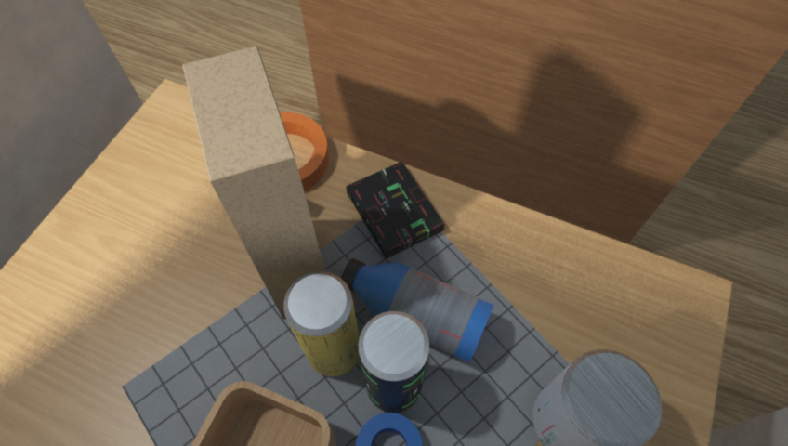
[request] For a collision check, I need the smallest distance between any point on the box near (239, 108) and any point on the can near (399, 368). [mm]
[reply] 77 millimetres
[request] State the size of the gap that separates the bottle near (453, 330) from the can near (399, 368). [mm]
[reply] 17 millimetres
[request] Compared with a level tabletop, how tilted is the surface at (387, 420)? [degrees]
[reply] 0°
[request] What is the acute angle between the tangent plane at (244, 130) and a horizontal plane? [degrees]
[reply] 0°
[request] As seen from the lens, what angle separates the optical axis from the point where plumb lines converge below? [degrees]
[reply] 29°
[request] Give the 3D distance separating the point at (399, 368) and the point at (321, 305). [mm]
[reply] 77 millimetres
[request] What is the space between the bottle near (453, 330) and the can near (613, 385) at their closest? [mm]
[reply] 69 millimetres
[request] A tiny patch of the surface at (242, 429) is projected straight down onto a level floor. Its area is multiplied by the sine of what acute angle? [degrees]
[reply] 90°
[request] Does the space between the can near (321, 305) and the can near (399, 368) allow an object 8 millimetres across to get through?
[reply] yes
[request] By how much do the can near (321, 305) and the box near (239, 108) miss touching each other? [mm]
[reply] 22 millimetres
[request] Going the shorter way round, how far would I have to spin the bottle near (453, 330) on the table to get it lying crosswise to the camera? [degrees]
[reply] 26°
